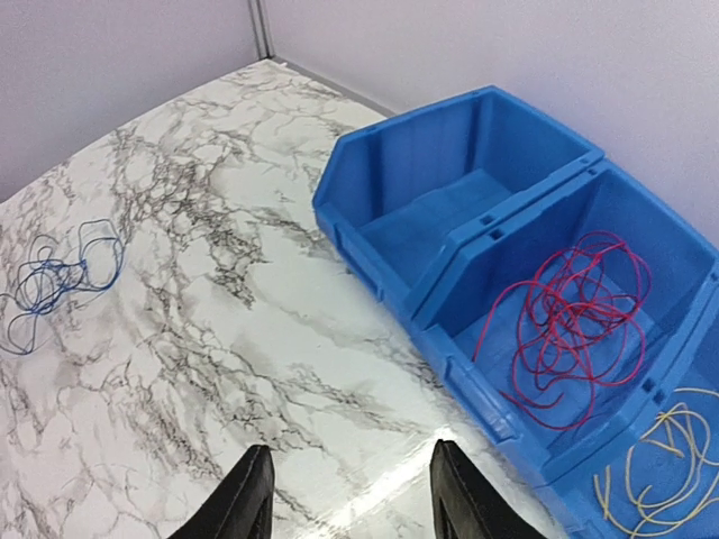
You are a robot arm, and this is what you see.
[INFO] point (236, 103) depth value: 0.624 metres
[INFO] point (369, 384) depth value: 0.307 metres
[INFO] point (237, 229) depth value: 0.427 metres
[INFO] point (215, 426) depth value: 0.290 metres
